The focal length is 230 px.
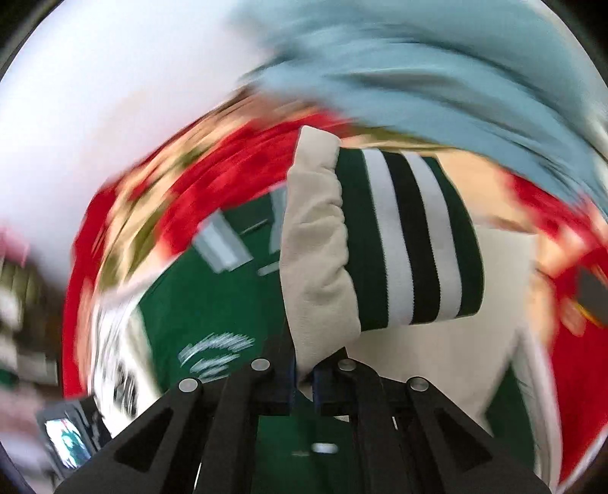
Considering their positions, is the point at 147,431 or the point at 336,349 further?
the point at 336,349

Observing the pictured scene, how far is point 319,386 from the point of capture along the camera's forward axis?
0.066m

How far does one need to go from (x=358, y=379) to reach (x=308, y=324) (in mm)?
25

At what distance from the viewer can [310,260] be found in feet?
0.271

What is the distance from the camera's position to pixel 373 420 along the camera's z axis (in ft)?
0.152

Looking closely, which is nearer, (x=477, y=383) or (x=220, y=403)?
(x=220, y=403)

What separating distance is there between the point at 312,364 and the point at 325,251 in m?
0.040

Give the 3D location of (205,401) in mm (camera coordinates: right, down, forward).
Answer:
(-29, 43, 56)

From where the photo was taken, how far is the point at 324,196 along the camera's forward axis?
0.290 feet

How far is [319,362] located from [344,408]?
20 millimetres

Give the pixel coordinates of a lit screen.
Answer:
[68, 440]

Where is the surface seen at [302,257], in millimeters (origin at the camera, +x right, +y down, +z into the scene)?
(0, -1, 84)

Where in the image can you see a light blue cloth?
[418,72]

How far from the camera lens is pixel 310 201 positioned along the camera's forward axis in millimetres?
87

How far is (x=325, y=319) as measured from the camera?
3.05 inches

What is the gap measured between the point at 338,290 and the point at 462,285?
0.065 m

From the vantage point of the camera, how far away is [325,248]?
8.4 cm

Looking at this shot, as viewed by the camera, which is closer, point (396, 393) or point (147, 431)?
point (147, 431)

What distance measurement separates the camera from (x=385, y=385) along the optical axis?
65mm
